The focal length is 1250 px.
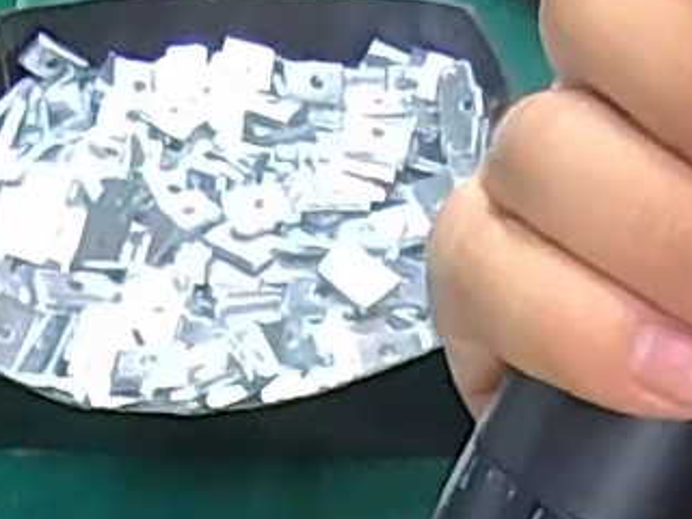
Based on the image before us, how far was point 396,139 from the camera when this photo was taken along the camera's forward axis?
0.54 m

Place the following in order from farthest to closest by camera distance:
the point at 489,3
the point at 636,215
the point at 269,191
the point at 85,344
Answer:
the point at 489,3 → the point at 269,191 → the point at 85,344 → the point at 636,215

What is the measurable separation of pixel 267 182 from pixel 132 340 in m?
0.10

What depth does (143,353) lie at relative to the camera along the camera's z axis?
0.47 metres

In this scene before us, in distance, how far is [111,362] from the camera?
468mm

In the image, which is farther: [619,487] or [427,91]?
[427,91]

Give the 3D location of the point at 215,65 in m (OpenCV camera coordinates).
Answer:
(-0.062, -0.091, 0.582)

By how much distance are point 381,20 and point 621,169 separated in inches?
16.90

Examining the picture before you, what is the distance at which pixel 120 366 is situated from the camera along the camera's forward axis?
0.46 meters

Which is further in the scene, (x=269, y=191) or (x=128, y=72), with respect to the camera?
(x=128, y=72)

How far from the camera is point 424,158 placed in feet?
1.76

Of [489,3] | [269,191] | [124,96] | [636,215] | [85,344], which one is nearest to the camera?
[636,215]

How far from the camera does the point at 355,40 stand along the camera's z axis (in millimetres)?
583

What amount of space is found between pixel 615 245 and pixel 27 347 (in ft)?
1.15

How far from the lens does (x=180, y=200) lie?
0.52 meters

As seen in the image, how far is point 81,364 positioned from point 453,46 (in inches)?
8.83

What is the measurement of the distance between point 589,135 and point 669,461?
44 mm

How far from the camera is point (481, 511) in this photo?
0.18 m

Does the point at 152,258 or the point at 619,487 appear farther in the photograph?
the point at 152,258

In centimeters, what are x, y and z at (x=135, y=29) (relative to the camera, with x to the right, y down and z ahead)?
(-10.1, -11.0, 58.5)

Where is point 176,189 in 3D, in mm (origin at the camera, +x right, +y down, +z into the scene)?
(-73, -30, 529)

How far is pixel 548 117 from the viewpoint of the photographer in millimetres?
170
